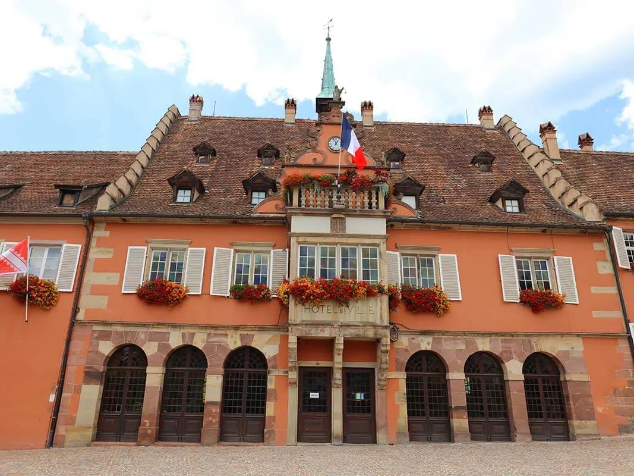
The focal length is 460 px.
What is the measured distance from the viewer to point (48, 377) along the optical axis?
43.6 feet

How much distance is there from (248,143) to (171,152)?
3.28 metres

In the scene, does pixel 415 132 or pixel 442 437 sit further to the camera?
pixel 415 132

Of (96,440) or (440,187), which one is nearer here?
(96,440)

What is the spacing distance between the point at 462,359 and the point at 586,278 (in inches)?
199

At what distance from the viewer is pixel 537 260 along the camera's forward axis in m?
15.3

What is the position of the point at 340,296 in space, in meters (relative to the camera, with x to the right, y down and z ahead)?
(0.67, 1.69, 13.30)

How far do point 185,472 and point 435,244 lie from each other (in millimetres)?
9864

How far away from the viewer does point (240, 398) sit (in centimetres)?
1380

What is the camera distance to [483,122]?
23007 mm

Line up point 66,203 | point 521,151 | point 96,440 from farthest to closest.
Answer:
point 521,151, point 66,203, point 96,440

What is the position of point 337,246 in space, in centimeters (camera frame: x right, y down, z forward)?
(65, 27, 1428)

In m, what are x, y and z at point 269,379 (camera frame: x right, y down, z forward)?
(-1.41, 4.20, 13.60)

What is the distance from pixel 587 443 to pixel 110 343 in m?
14.0

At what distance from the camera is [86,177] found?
18005mm

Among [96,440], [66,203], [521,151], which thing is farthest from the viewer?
[521,151]

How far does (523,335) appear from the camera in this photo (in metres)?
14.3

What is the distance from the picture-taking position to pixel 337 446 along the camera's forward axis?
1286 centimetres

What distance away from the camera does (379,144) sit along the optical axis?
66.7ft

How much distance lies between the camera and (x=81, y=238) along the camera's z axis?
1486 cm

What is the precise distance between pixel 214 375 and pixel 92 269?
519cm

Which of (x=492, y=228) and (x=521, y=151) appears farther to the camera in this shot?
(x=521, y=151)

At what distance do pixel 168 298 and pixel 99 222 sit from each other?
3.76 meters
